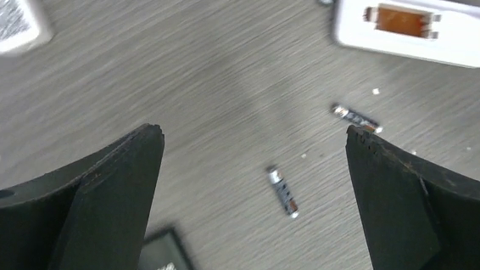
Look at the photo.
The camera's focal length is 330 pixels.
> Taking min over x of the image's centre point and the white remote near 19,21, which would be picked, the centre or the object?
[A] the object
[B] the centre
[A]
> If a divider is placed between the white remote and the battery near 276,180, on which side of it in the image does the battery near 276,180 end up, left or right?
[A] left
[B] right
[B]
